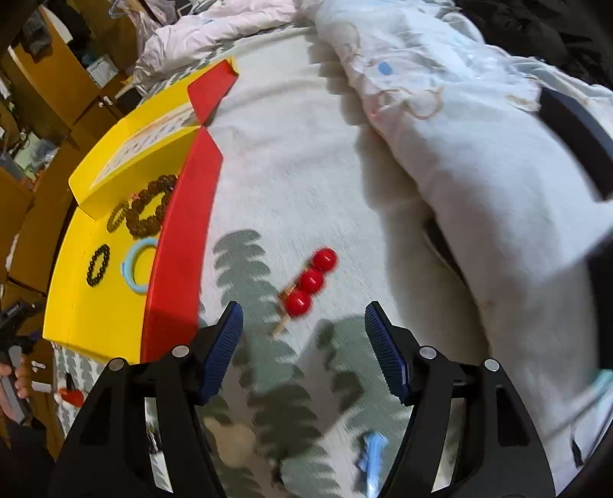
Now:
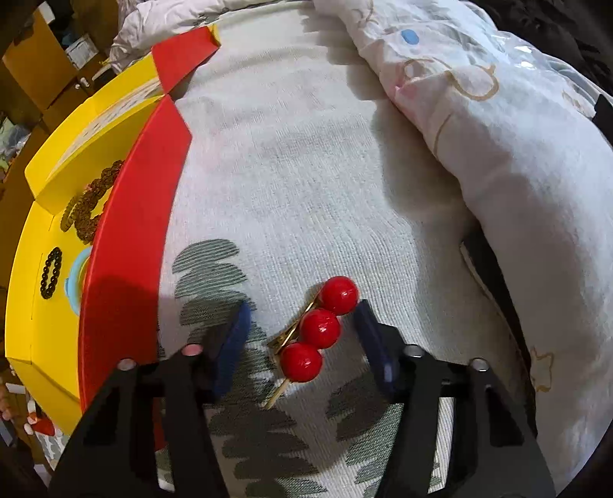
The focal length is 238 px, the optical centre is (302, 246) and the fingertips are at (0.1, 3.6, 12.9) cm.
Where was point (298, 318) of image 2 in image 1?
[297, 277]
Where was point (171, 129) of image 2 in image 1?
[209, 153]
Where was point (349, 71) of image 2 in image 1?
[342, 100]
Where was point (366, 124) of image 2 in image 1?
[351, 145]
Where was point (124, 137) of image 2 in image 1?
[167, 157]
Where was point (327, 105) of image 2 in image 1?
[324, 131]
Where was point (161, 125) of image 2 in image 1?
[202, 150]
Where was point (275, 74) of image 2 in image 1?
[285, 104]
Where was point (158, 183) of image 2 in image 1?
[202, 192]
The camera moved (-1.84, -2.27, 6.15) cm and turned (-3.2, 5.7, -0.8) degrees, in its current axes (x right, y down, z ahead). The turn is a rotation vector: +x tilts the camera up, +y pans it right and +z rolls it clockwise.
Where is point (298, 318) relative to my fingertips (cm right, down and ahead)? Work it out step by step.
Match in image 1: (297, 277)
Lens distortion: small
Without the rotation = (297, 277) rotated by (3.2, -5.7, 0.8) degrees = (273, 263)
Disparity in y = 263 − 318 = -55 px
Pixels from centre = 263 − 246 = 17 px
Depth = (focal length × move down − pixels from centre × move ahead) ÷ disparity = (238 × (-2.27) − 17 × 6.15) ÷ (-55) = (-540.26 − 104.55) ÷ (-55) = -644.81 ÷ (-55) = 11.7 cm
Right of the camera ≈ -0.2 cm
Down from the camera ≈ 3.7 cm
From the fingertips = (right, down, depth) − fingertips = (-0.2, 3.7, 11.7) − (0.1, 3.6, 12.9) = (-0.3, 0.1, -1.2) cm
Between the fingers? yes
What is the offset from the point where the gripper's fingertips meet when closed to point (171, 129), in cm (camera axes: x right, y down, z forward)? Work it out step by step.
Match in image 1: (209, 153)
Lens distortion: too large to triangulate
Depth ≈ 15.5 cm
Right of the camera ≈ -10.7 cm
Down from the camera ≈ -9.5 cm
From the fingertips = (right, down, depth) − fingertips = (-10.7, -9.5, 15.5) − (0.1, 3.6, 12.9) = (-10.8, -13.1, 2.6) cm
Between the fingers? no
